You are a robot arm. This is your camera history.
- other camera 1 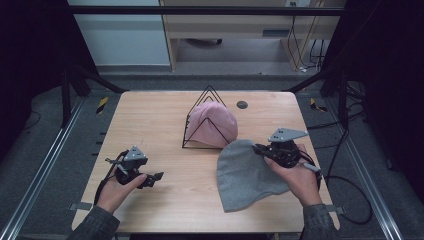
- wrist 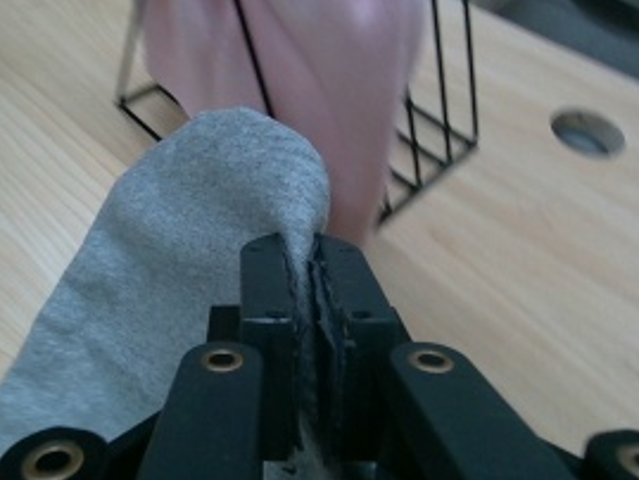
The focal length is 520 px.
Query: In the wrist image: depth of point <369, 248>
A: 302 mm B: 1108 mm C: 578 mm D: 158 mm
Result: A
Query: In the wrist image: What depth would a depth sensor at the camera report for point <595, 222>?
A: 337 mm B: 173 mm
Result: A
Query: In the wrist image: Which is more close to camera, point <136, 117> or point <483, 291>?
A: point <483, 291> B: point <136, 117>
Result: A
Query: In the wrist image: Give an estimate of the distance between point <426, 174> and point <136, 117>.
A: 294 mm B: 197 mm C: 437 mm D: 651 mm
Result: B
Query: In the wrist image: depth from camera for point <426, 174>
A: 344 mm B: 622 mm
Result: A
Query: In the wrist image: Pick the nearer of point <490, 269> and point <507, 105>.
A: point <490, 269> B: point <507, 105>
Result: A
